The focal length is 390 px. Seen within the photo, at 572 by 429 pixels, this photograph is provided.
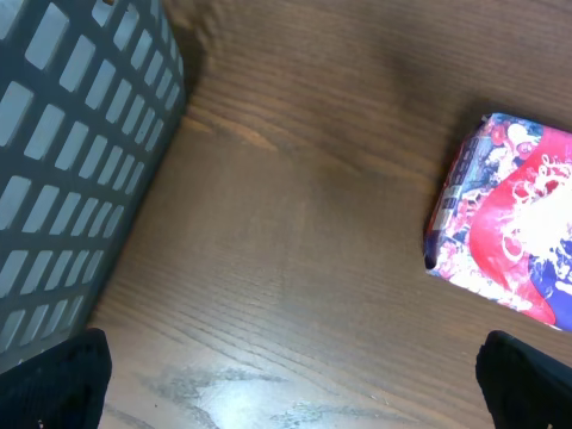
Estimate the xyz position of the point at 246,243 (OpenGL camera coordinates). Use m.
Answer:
(-0.034, -0.025, -0.336)

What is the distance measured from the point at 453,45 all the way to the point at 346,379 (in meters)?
0.306

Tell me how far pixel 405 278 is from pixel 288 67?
0.701 ft

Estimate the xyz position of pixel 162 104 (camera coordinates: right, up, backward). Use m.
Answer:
(-0.092, 0.083, -0.291)

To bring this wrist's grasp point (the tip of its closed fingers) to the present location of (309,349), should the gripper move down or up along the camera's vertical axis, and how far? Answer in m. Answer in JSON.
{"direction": "down", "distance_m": 0.079}

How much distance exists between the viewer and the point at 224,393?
12.68 inches

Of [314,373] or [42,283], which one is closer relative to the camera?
[42,283]

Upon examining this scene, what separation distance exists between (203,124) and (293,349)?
0.699ft

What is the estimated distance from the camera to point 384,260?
32.5 cm

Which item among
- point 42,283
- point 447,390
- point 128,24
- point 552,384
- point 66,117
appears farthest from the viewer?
point 447,390

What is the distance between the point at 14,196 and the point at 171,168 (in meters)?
0.177

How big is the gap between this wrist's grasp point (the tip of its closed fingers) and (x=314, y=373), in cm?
24.5

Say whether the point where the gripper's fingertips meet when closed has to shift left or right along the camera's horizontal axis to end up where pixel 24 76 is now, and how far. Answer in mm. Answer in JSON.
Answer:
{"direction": "left", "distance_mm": 106}

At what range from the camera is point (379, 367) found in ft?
1.033

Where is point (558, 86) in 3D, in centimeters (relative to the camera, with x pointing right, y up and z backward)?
(23.8, 11.2, -33.2)

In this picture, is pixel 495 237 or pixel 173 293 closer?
pixel 495 237

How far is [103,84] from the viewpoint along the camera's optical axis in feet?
0.679

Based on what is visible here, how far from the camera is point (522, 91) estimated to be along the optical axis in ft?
1.096

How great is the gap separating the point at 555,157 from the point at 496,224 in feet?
0.206

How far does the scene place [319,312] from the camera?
324 millimetres

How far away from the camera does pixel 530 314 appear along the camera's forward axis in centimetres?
27.0

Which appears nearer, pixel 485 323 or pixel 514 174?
pixel 514 174

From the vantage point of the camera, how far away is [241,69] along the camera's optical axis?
35.6 cm

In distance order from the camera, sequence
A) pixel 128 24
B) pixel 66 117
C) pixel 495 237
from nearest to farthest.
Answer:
1. pixel 66 117
2. pixel 128 24
3. pixel 495 237

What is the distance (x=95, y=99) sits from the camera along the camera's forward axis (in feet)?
0.676

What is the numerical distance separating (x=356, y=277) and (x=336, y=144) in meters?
0.116

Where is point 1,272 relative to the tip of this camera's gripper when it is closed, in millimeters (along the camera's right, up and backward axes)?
(-140, 6, -95)
